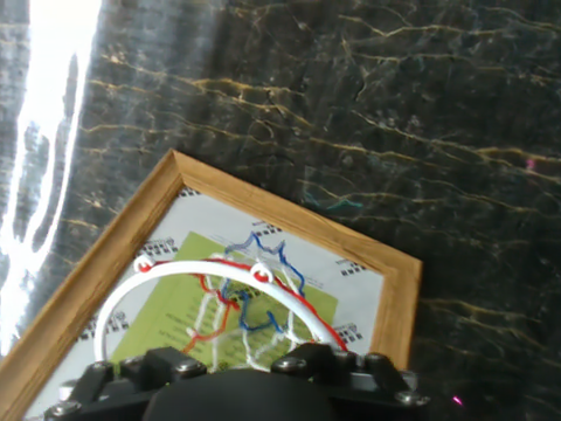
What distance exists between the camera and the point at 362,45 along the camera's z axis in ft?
1.504

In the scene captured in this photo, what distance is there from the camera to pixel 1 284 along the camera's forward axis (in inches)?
23.00

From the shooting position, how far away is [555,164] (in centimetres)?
46.3

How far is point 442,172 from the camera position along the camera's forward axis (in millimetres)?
478

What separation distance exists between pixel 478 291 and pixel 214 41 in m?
0.334

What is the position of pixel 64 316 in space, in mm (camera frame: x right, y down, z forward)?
(-151, 74, 364)

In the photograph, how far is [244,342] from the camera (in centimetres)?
39.9

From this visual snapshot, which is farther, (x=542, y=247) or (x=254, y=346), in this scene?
(x=542, y=247)

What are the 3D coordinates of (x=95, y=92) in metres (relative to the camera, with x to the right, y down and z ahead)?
(-0.180, -0.114, 0.504)

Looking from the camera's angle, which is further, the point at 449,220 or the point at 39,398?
the point at 449,220

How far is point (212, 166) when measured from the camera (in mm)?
508

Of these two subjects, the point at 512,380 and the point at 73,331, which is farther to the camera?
the point at 512,380

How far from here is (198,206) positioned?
18.76 inches

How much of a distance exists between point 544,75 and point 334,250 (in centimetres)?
22.5

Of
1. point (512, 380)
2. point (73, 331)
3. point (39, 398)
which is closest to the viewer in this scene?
point (39, 398)

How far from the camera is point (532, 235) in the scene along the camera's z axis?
48.3 cm

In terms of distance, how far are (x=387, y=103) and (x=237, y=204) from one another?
0.161m

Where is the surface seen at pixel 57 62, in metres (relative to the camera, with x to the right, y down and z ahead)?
(-0.216, -0.143, 0.501)

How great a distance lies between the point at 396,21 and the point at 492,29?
0.249ft

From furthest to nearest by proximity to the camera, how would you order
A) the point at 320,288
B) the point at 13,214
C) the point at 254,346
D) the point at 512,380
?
the point at 13,214 → the point at 512,380 → the point at 320,288 → the point at 254,346

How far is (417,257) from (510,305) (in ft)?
0.307

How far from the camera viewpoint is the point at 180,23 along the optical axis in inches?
18.67

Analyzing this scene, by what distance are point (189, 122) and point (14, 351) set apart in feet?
0.839
